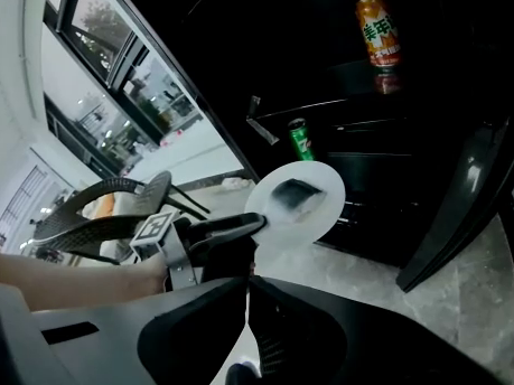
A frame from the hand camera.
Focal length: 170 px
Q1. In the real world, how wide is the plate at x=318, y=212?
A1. 113 millimetres.

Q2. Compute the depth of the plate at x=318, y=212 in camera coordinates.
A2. 199 millimetres.

